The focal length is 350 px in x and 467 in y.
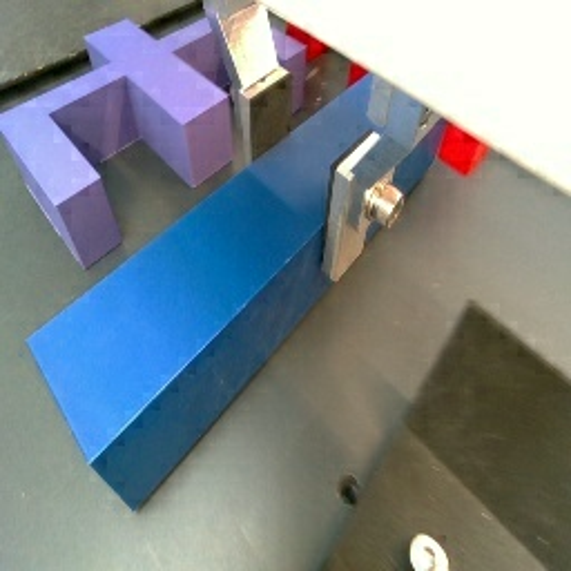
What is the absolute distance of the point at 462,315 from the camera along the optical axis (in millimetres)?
115

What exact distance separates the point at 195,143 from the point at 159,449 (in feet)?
0.378

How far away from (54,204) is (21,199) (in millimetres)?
64

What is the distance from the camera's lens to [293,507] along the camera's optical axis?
0.118 m

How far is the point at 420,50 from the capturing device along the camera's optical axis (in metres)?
0.065

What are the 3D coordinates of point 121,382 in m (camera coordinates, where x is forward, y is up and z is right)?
(0.104, -0.021, -0.047)

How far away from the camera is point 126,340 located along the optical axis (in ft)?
0.362

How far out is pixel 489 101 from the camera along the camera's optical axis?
0.060m

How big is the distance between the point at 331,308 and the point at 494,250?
0.092 metres

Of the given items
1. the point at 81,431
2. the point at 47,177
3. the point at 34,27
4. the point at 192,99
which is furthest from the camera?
the point at 34,27

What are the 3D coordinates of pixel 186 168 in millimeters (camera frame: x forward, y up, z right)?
(188, 48, -50)

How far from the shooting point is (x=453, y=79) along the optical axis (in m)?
0.063

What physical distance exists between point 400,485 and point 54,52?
0.287 m

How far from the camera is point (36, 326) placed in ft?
0.484

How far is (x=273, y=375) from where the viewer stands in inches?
5.54

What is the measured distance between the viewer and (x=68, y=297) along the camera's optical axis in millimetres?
155

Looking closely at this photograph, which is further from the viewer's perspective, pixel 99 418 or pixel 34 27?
pixel 34 27

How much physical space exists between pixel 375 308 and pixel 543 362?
6.6 cm

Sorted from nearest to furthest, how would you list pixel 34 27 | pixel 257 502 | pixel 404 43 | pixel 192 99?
pixel 404 43 < pixel 257 502 < pixel 192 99 < pixel 34 27

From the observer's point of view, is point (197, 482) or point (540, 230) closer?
point (197, 482)

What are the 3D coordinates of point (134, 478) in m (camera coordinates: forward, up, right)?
(0.115, -0.047, -0.048)

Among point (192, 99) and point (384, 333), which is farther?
point (192, 99)

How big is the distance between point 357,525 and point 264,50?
13.7 centimetres
